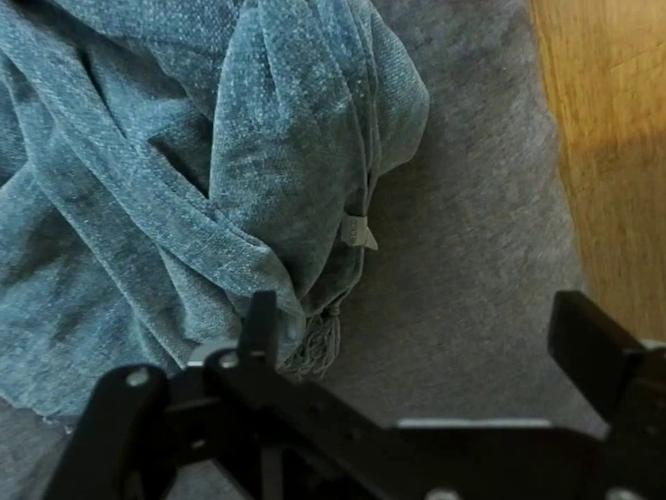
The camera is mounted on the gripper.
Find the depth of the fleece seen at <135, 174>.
around 32.9 cm
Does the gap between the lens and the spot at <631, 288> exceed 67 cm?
yes
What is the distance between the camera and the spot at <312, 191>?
around 34.5 cm
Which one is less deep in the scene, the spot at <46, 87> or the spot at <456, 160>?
the spot at <46, 87>
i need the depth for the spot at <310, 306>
around 48.6 cm
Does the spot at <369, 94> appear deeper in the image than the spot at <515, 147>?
no
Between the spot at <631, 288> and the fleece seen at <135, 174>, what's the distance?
around 137.6 cm
